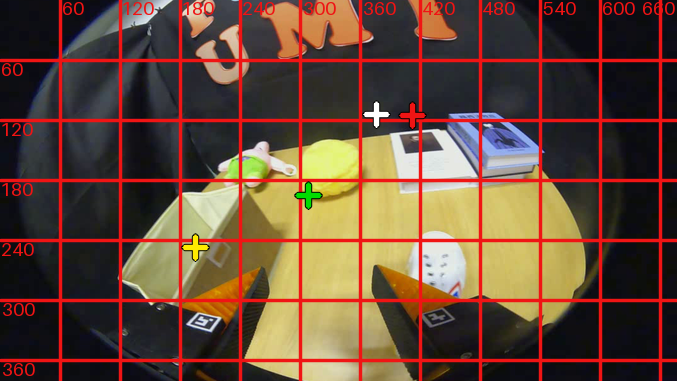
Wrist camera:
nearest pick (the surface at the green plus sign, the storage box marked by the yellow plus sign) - The storage box marked by the yellow plus sign.
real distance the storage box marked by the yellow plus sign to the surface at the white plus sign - 78.1 centimetres.
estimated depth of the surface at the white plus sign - 75.7 centimetres.
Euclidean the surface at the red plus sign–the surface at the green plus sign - 54.0 centimetres.
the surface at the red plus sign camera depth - 72.9 centimetres.
